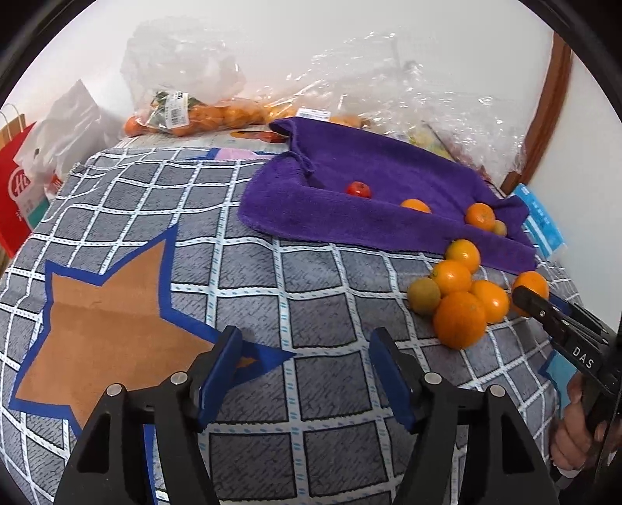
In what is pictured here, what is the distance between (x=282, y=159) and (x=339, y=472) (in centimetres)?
20.9

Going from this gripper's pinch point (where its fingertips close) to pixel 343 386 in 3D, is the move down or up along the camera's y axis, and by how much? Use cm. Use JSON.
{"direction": "down", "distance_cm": 2.3}

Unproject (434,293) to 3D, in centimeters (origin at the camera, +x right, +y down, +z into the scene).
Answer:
(8.6, 1.6, 14.5)

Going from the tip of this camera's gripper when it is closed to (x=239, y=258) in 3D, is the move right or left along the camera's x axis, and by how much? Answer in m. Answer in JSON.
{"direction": "left", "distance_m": 0.042}

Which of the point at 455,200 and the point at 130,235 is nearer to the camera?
the point at 130,235

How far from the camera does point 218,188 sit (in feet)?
0.645

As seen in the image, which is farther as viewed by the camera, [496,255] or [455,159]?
[455,159]

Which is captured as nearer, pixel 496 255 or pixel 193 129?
pixel 496 255

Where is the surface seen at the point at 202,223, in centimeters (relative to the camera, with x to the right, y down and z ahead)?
(-7.7, -3.4, 16.2)

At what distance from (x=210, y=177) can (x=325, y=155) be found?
0.150 metres

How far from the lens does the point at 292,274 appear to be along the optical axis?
15.3 centimetres

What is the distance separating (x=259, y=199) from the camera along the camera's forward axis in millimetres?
159

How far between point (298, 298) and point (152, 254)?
103 mm

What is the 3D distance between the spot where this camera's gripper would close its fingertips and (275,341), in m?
0.020

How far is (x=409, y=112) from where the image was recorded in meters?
0.333

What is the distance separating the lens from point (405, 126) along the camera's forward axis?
0.338 metres

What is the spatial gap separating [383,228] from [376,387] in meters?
0.115

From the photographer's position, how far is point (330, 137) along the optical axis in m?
0.290

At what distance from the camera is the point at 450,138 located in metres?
0.333

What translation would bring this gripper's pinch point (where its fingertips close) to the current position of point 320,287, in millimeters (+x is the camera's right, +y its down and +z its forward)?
(9, -24, 19)

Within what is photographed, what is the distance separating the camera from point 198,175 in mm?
208

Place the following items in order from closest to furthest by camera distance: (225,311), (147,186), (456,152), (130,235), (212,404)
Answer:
(212,404), (225,311), (130,235), (147,186), (456,152)

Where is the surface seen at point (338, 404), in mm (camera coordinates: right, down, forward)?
(15, 64, 101)

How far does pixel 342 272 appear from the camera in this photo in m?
0.161

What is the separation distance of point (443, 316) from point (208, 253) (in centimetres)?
15.6

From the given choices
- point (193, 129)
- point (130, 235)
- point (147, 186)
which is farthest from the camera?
point (193, 129)

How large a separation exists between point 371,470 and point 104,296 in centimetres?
17.6
